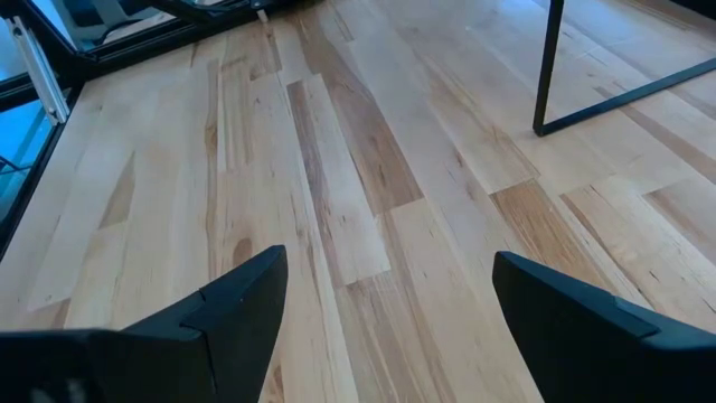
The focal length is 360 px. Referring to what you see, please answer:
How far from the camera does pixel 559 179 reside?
0.888 ft

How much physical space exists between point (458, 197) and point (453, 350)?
0.116 metres

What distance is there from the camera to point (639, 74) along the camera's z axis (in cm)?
31.9

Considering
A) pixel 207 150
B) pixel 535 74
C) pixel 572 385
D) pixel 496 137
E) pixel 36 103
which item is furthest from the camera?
pixel 36 103

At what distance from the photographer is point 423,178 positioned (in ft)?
0.989

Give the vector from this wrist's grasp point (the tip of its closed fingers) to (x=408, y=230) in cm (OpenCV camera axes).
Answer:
(2.4, 0.2, 16.5)

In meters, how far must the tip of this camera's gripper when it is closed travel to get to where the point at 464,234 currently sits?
0.165

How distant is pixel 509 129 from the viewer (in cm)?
31.4

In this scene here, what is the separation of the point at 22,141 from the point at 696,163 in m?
0.759

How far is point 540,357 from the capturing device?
0.084 metres

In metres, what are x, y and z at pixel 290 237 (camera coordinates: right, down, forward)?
(-0.059, 0.029, 0.294)

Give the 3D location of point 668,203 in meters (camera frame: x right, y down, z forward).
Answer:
(0.205, 0.000, 0.241)

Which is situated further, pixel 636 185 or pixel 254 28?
pixel 254 28

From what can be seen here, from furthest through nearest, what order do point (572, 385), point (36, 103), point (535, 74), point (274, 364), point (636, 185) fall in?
1. point (36, 103)
2. point (535, 74)
3. point (636, 185)
4. point (274, 364)
5. point (572, 385)

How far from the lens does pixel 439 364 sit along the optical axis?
21.2 centimetres

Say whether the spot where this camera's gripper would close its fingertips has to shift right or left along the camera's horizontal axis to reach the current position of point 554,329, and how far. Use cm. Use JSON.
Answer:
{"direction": "right", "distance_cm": 3.2}

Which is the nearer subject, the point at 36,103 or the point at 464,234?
the point at 464,234

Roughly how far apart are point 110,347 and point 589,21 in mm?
483

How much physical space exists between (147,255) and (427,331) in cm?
25.2

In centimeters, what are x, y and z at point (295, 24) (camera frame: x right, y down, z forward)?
(-10.1, -26.8, 54.0)

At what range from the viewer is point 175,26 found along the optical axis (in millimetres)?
587

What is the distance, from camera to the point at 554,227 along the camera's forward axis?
248mm

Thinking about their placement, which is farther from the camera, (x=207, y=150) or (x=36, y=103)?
(x=36, y=103)

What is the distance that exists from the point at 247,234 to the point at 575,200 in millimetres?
257

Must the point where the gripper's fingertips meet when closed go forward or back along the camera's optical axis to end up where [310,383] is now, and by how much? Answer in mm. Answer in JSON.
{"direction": "forward", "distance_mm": 112}

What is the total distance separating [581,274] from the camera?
8.86 inches

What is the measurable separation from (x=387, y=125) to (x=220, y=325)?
30.9 centimetres
